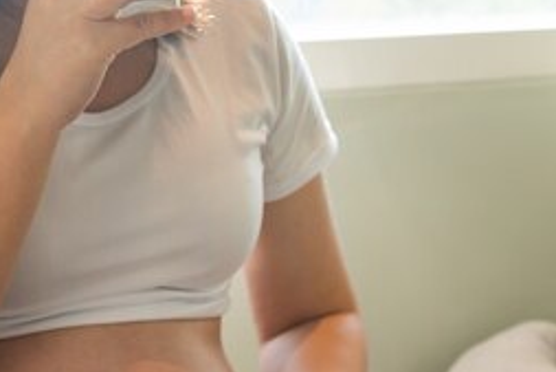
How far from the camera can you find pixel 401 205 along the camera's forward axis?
1.94 metres

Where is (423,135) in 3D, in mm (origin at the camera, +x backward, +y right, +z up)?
(-1930, 166, 58)

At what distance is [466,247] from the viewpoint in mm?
1990

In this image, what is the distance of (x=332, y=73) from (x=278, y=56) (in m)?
0.40

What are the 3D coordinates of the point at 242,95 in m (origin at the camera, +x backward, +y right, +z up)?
(-1.40, -0.03, 0.07)

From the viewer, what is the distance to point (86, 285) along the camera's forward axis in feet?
4.21

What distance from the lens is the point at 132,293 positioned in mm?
1299

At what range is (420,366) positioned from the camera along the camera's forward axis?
1.98 m

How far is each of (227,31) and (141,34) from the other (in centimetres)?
29

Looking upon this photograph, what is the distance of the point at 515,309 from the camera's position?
2.04 m

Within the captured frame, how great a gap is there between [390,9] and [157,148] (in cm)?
73

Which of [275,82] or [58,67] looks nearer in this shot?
[58,67]

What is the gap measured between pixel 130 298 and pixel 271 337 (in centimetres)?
28

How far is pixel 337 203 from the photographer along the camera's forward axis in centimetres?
191

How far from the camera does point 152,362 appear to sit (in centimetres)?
129

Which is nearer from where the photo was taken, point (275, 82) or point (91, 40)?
point (91, 40)

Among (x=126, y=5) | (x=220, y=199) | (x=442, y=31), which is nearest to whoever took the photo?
(x=126, y=5)

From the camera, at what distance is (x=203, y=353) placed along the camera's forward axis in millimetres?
1339

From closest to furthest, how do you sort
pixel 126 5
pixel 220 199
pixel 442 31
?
pixel 126 5 < pixel 220 199 < pixel 442 31

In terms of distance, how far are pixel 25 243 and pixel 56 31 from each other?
0.20 meters

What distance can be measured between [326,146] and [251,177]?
14 centimetres

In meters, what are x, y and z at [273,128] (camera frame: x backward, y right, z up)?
(-1.46, 0.00, 0.05)

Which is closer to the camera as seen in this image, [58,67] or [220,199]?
[58,67]
